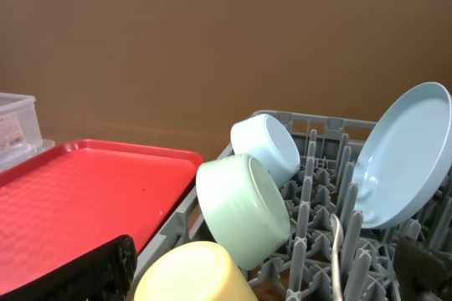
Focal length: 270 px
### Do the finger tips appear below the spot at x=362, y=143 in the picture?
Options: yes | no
yes

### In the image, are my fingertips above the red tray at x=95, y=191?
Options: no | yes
no

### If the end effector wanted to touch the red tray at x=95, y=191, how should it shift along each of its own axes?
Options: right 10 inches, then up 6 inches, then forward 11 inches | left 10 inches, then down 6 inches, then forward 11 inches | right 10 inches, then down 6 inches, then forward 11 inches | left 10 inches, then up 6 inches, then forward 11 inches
left 10 inches, then down 6 inches, then forward 11 inches

